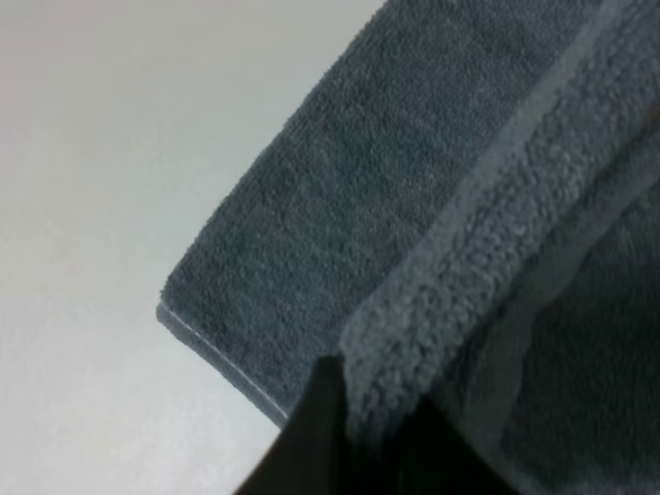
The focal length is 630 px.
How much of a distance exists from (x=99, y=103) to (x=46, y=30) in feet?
0.130

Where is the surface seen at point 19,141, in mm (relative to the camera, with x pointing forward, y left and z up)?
(260, 127, 43)

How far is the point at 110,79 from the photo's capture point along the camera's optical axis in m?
0.255

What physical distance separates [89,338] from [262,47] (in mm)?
134

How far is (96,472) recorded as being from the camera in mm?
248

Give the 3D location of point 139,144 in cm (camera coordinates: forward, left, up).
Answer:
(25.2, 7.6, 4.0)

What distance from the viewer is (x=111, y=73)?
0.255 meters

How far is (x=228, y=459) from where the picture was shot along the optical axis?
0.239m

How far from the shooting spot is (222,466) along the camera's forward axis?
0.239 meters

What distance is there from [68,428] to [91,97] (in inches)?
5.22

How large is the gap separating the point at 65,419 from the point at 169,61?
148 millimetres

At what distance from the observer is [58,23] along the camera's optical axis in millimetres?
260

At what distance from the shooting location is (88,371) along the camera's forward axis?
251 millimetres

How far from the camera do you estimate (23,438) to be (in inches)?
10.00

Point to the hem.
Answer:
[485, 259]
